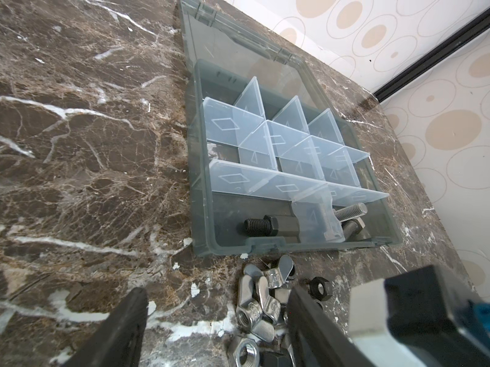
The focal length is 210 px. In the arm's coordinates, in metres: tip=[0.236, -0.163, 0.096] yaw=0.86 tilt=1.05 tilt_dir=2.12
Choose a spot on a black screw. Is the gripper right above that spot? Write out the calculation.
Black screw: at (261, 226)
Spot straight below the gripper: (159, 304)
Gap right in the image ≈ 0.094 m
Gap up in the image ≈ 0.067 m
Image right, in the arm's axes = (cos(yaw), sin(yaw)) = (cos(0.86), sin(0.86)) = (0.652, 0.758)
Image up, in the arm's axes = (-sin(yaw), cos(yaw)) = (-0.758, 0.652)
Move = gap right × image right + gap up × image up = 0.094 × (0.652, 0.758) + 0.067 × (-0.758, 0.652) = (0.011, 0.115) m
Target = tip + move = (0.236, -0.163) + (0.011, 0.115) = (0.247, -0.048) m
Length of the move = √(0.011² + 0.115²) = 0.116 m
Lined up (within 0.02 m)? 0.116 ≥ 0.02, so no
